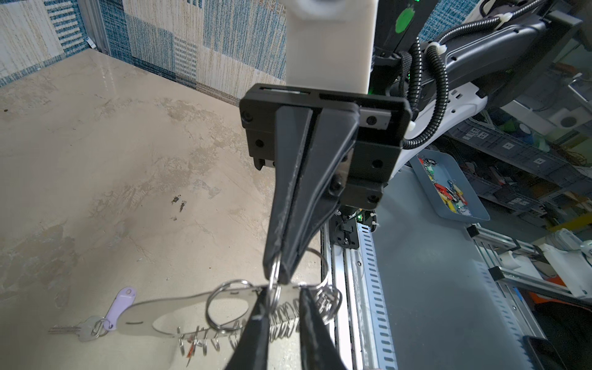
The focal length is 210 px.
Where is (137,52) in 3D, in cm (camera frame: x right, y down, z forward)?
(-43.8, -35.0, 61.2)

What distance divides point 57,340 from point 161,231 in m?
0.15

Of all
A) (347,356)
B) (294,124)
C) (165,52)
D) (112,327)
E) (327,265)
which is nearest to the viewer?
(294,124)

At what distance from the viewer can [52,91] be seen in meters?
0.44

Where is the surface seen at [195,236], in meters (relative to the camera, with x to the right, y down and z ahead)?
(-0.159, 0.095, 0.365)

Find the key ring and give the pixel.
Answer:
(208, 307)

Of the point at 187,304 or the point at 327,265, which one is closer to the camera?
the point at 187,304

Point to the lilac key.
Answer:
(124, 302)

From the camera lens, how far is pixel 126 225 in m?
0.34

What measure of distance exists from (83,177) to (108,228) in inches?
4.30

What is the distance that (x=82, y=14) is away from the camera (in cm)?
53.9

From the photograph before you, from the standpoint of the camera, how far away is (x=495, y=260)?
609 millimetres

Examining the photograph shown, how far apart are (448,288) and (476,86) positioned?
41.8cm

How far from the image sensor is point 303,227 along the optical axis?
9.6 cm

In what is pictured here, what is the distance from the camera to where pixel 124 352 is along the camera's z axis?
0.837ft

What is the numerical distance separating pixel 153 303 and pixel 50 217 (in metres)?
0.20

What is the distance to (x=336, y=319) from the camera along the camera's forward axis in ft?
1.20

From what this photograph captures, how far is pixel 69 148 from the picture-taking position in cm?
38.3

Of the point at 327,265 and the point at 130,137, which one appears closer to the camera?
the point at 327,265
